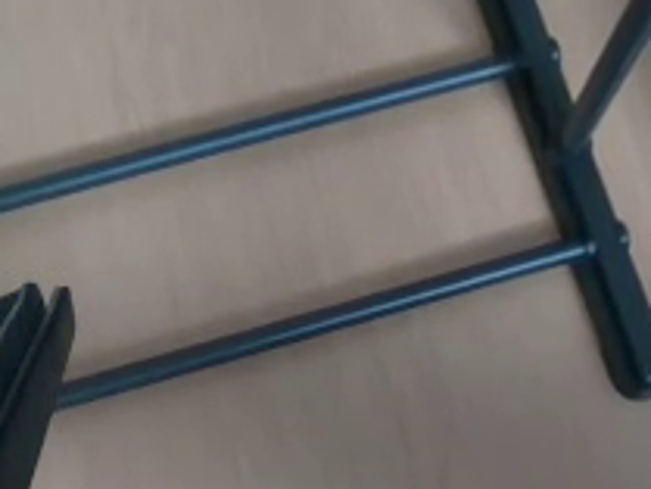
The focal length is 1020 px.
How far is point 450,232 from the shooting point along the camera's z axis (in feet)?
2.707

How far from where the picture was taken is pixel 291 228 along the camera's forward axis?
0.826 metres

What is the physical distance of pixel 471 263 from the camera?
2.682 ft

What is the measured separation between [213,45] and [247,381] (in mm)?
286

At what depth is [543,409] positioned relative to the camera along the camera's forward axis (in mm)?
778

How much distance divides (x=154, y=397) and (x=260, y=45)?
0.307 metres

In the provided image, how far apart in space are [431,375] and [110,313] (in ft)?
0.832

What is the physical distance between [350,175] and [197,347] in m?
0.187

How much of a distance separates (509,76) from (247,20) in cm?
22.3

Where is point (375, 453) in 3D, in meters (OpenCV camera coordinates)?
(0.038, 0.159, 0.768)

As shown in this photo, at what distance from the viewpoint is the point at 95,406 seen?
781mm

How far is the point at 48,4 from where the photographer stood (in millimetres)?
889

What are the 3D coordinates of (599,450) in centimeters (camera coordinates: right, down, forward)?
(21.0, 15.7, 76.8)

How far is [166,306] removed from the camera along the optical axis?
0.805 metres

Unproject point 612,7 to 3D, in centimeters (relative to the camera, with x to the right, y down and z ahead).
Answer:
(24.5, -20.0, 89.1)

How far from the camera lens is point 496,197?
835 mm

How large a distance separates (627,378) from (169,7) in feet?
1.584

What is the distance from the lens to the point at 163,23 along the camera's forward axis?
884mm
